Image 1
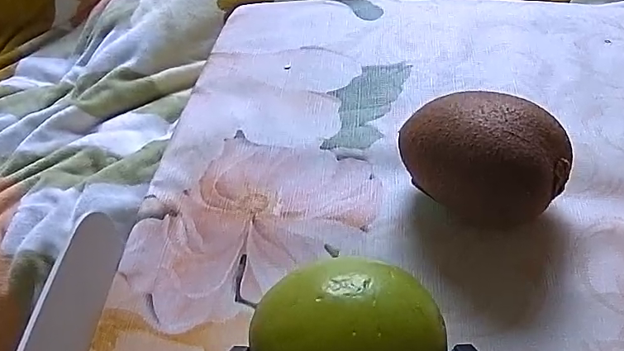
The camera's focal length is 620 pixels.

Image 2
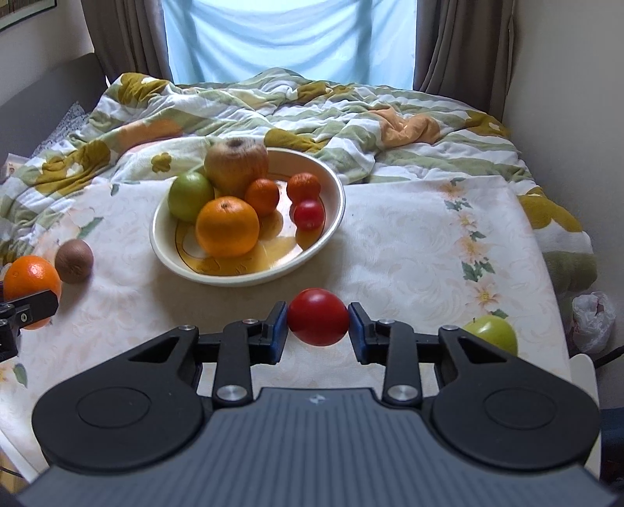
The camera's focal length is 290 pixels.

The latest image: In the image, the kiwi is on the left.
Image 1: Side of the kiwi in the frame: right.
